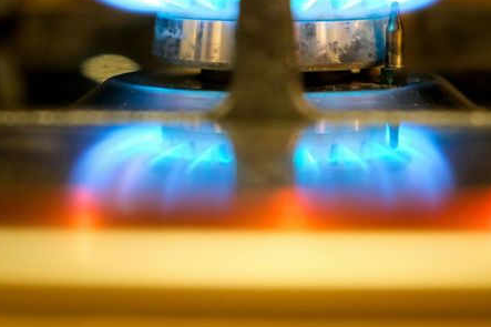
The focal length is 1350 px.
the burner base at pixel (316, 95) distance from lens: 13.7 in.
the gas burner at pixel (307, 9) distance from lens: 13.5 in.
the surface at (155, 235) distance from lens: 10.1 in.
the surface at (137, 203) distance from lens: 10.7 in.
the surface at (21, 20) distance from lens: 18.1 in.
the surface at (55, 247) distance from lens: 10.0 in.
